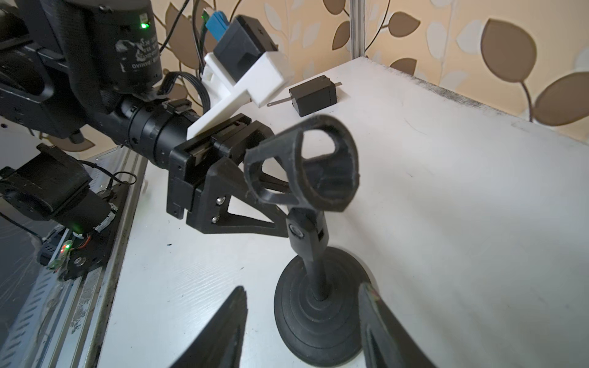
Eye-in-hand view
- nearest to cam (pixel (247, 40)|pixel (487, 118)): Pixel (247, 40)
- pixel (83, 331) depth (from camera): 27.1 cm
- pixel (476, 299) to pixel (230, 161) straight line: 26.6 cm
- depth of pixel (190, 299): 26.6 cm
